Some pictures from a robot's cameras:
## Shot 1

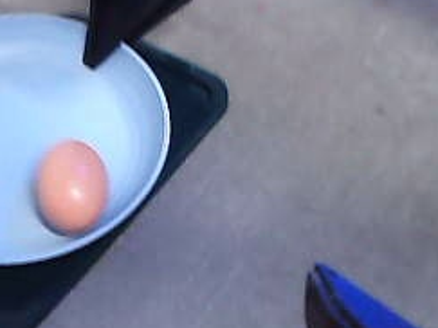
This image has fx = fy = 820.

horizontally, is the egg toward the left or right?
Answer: Left
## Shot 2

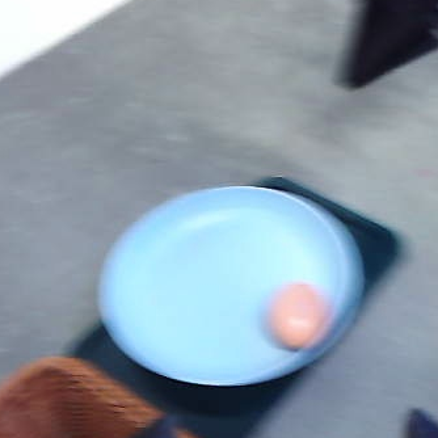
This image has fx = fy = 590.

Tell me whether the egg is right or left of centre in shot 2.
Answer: Right
